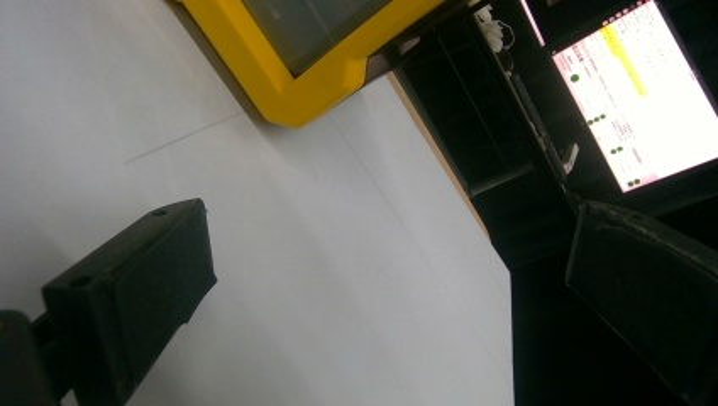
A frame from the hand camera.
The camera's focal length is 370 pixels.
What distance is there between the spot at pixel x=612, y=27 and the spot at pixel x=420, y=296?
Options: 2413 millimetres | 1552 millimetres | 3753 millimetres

1552 millimetres

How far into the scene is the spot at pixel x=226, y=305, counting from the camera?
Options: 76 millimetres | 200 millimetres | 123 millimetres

123 millimetres

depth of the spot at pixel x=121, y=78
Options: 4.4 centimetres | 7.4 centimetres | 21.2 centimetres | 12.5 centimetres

12.5 centimetres

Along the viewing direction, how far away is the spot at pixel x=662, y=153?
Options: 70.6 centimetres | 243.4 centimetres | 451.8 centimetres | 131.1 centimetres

131.1 centimetres

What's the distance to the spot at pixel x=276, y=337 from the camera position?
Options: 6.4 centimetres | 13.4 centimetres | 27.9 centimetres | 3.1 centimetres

13.4 centimetres

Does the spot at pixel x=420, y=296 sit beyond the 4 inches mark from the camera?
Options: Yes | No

Yes

